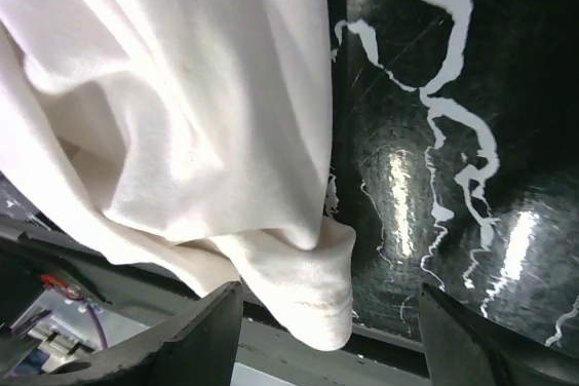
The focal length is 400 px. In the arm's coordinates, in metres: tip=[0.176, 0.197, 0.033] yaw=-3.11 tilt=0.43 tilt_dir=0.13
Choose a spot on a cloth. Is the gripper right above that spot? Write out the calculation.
Cloth: pixel (190, 95)
Going straight down, the gripper lands at: (327, 291)
Gap right in the image ≈ -0.033 m
Gap up in the image ≈ 0.075 m
Image right, in the arm's axes = (cos(yaw), sin(yaw)) = (cos(-3.11), sin(-3.11)) = (-1.000, -0.032)
Image up, in the arm's axes = (-sin(yaw), cos(yaw)) = (0.032, -1.000)
Move = gap right × image right + gap up × image up = -0.033 × (-1.000, -0.032) + 0.075 × (0.032, -1.000) = (0.035, -0.074) m
Target = tip + move = (0.176, 0.197) + (0.035, -0.074) = (0.211, 0.123) m
Length of the move = √(0.035² + (-0.074)²) = 0.082 m
Lined up (within 0.02 m)? 0.082 ≥ 0.02, so no
